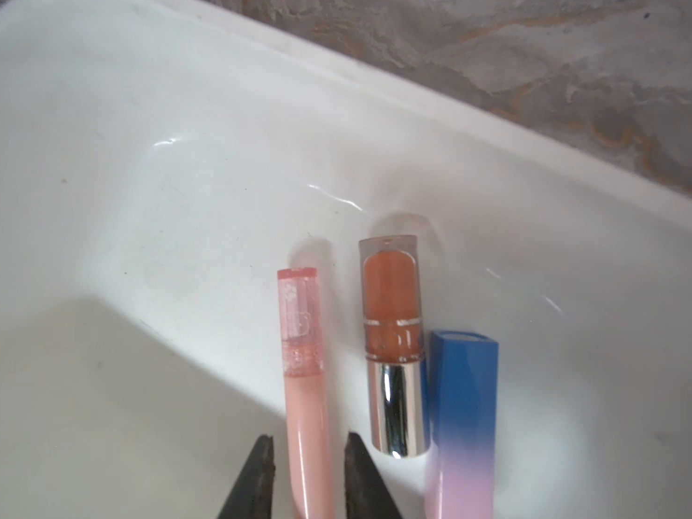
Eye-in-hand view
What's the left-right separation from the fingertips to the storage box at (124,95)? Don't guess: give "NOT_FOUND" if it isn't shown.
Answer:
Laterally, the storage box at (124,95) lies away from the gripper tips by 6.7 cm to the left.
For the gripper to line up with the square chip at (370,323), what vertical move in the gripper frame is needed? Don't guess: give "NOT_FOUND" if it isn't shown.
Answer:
NOT_FOUND
